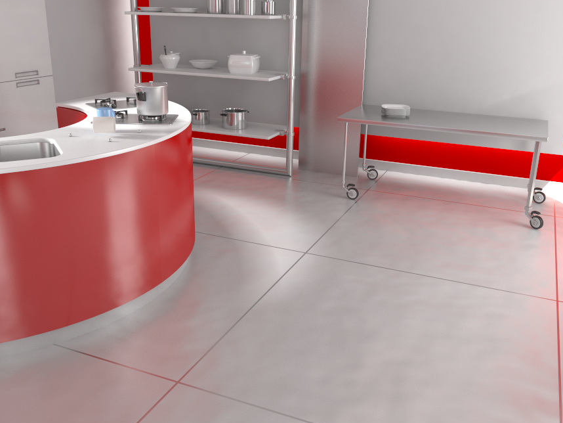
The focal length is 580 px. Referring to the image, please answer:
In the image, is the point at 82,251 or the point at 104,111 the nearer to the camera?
the point at 82,251

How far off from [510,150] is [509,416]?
3.36 m

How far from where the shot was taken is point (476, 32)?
4725 millimetres

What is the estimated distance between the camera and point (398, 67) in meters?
5.06

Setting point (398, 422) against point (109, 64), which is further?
point (109, 64)

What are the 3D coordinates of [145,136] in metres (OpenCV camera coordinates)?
(-0.69, -0.38, 2.95)

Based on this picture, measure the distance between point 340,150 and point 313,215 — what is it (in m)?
1.18

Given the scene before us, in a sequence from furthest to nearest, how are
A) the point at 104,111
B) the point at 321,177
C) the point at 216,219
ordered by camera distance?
1. the point at 321,177
2. the point at 216,219
3. the point at 104,111

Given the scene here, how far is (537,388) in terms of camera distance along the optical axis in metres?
2.50

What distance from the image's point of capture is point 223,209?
454 cm

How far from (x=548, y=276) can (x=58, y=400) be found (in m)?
2.79

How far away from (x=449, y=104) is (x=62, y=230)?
3.55 meters

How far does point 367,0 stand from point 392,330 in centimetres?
312

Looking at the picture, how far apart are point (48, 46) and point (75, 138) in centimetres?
284

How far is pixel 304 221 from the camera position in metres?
4.33

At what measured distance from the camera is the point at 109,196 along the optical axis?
8.88ft

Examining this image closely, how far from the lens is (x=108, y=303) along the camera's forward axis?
9.36 feet

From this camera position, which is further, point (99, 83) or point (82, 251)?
point (99, 83)

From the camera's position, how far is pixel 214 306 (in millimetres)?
3115

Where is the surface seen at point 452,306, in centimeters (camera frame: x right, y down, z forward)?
(93, 51, 316)

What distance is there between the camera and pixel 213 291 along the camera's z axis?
10.7 feet

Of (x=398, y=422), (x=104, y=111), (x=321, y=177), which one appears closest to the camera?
(x=398, y=422)

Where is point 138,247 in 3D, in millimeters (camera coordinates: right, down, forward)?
(-717, 179, 2929)
